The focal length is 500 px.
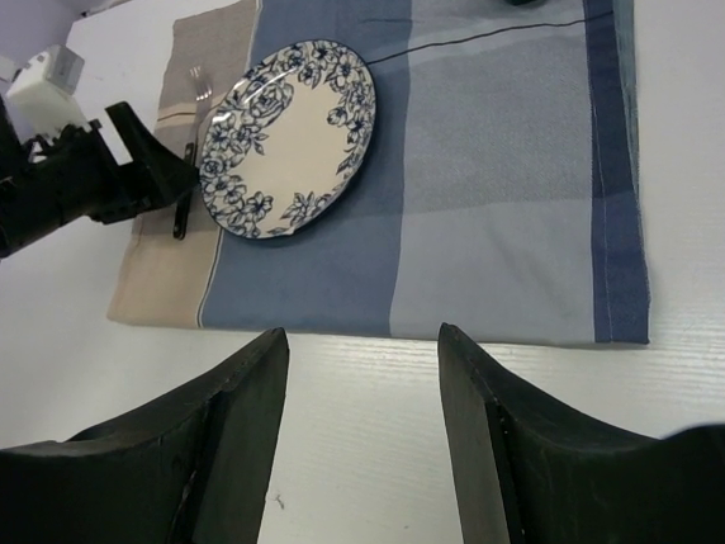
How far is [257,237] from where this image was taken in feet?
1.56

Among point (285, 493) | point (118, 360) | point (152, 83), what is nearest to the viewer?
point (285, 493)

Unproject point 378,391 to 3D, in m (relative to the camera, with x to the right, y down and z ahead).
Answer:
(0.013, 0.094, 0.398)

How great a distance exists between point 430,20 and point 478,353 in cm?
42.5

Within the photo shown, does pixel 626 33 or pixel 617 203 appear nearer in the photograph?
pixel 617 203

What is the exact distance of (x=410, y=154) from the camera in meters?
0.43

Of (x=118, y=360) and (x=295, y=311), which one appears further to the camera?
(x=118, y=360)

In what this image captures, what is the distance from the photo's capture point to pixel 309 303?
17.55 inches

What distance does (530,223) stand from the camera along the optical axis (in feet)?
1.20

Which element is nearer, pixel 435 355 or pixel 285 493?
pixel 435 355

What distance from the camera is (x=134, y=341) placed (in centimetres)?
55.3

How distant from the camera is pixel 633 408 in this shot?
0.31 meters

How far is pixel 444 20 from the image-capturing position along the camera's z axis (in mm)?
451

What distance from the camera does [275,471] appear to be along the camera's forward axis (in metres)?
0.43

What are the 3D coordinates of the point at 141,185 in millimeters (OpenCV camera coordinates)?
(-209, -81, 478)

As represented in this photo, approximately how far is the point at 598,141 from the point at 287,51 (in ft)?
1.09

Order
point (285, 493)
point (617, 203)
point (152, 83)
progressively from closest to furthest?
point (617, 203)
point (285, 493)
point (152, 83)

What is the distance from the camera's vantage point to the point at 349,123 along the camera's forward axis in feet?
1.56

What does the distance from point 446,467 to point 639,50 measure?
33.9 cm

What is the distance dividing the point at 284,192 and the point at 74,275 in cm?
33.5

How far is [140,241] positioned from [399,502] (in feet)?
1.36

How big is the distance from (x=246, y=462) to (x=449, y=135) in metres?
0.36

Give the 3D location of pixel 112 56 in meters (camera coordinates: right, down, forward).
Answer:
(-0.369, -0.318, 0.744)
